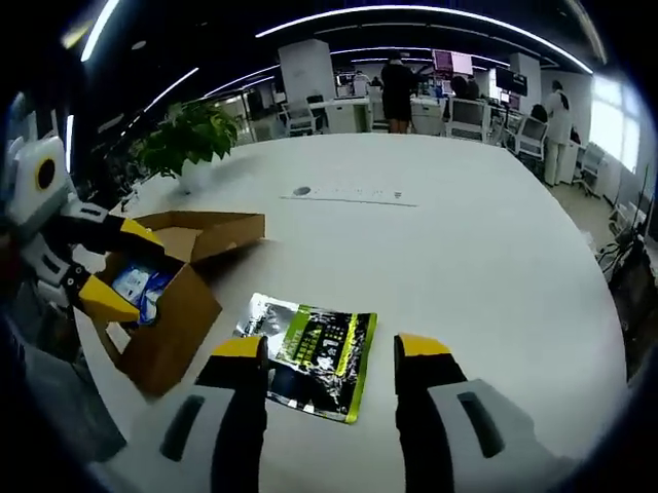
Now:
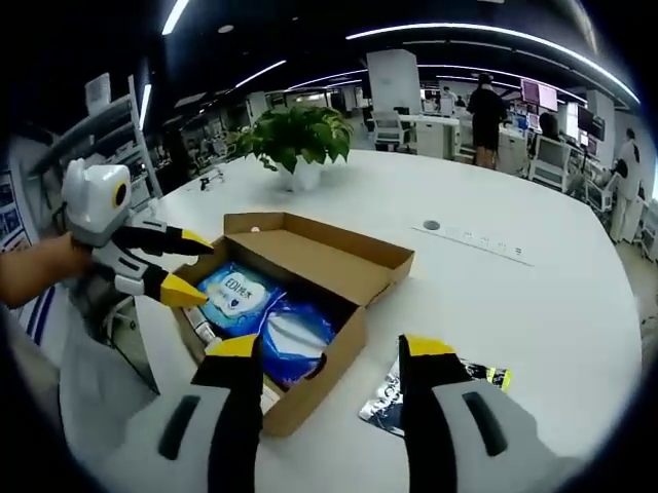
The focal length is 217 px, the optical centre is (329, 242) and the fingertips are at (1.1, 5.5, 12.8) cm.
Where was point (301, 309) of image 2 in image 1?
[164, 282]
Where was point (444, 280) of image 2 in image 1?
[302, 236]
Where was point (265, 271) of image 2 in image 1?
[147, 260]
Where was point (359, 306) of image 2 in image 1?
[184, 264]
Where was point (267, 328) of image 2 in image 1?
[144, 302]
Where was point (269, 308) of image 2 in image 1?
[146, 287]
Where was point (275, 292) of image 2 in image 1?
[151, 274]
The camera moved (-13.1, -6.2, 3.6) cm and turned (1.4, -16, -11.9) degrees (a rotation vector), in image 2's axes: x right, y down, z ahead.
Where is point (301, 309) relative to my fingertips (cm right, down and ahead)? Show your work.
Match in image 1: (164, 282)
Lens distortion: too large to triangulate
Depth ≈ 25.7 cm
Right of the camera ≈ -3.4 cm
Down from the camera ≈ 8.3 cm
From the fingertips = (right, down, depth) - fingertips = (-3.4, 8.3, 25.7) - (1.1, 5.5, 12.8) = (-4.5, 2.8, 12.9) cm
If I closed now, would that point be between the fingertips? no
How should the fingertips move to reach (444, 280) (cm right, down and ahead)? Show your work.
Match in image 1: (302, 236)
Lens distortion: too large to triangulate
Depth ≈ 31.7 cm
Right of the camera ≈ 18.9 cm
Down from the camera ≈ 6.3 cm
From the fingertips = (right, down, depth) - fingertips = (18.9, 6.3, 31.7) - (1.1, 5.5, 12.8) = (17.8, 0.8, 18.9) cm
If I closed now, would that point be between the fingertips? no
